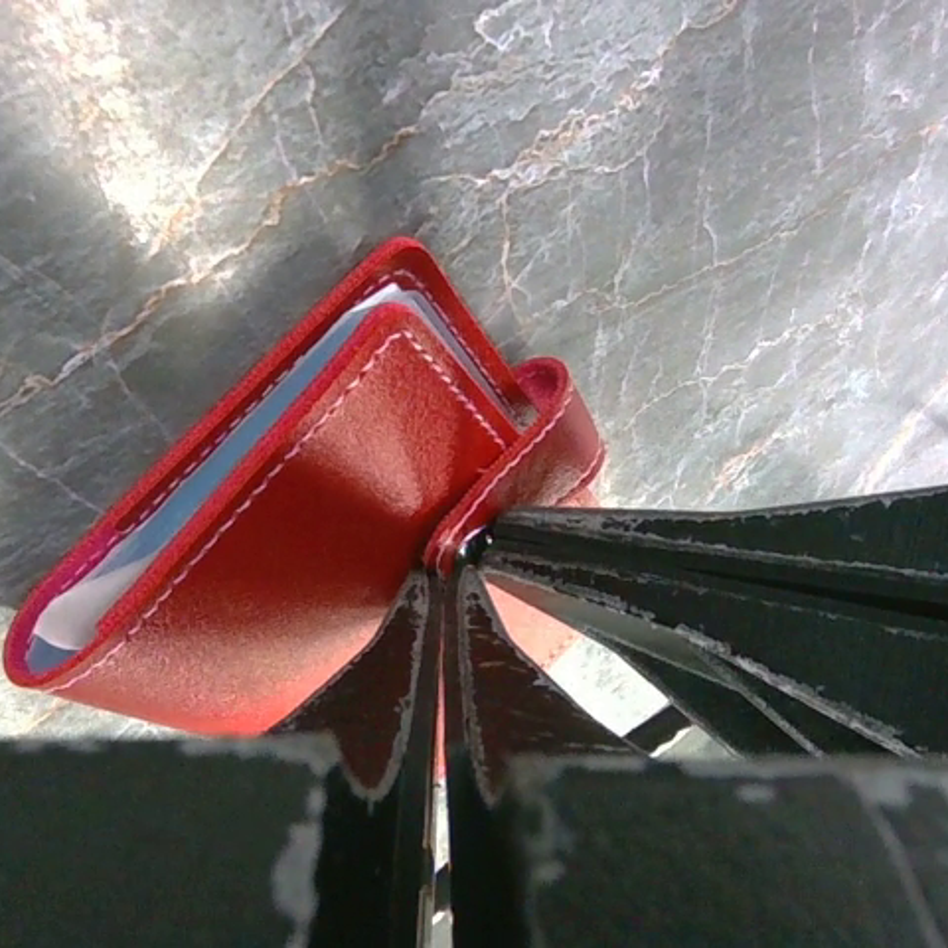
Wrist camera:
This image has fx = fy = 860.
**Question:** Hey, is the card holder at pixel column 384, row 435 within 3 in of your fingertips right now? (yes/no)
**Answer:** Yes.

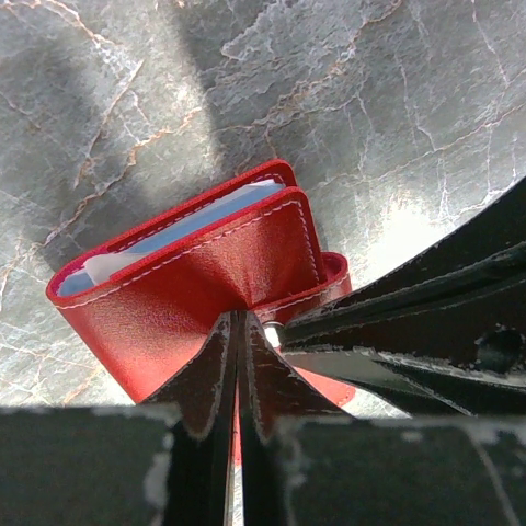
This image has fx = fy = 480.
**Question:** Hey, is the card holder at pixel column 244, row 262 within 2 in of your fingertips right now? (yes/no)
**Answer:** Yes.

